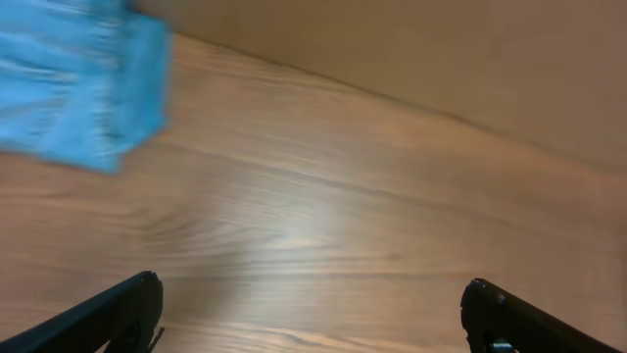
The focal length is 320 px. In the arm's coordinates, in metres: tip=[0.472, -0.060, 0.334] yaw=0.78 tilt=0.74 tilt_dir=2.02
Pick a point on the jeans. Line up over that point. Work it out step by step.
Jeans: at (74, 86)
Going straight down, the gripper lands at: (236, 261)
Offset right in the picture ≈ -0.199 m
Offset up in the picture ≈ 0.193 m
Picture right, in the arm's axes = (cos(yaw), sin(yaw)) = (cos(0.78), sin(0.78)) = (0.711, 0.703)
Picture up, in the arm's axes = (-sin(yaw), cos(yaw)) = (-0.703, 0.711)
Move = offset right × picture right + offset up × picture up = -0.199 × (0.711, 0.703) + 0.193 × (-0.703, 0.711) = (-0.277, -0.003) m
Target = tip + move = (0.472, -0.060) + (-0.277, -0.003) = (0.195, -0.063) m
Distance to move = √((-0.277)² + (-0.003)²) = 0.277 m
Lined up to begin with (within 0.02 m)? 0.277 ≥ 0.02, so no
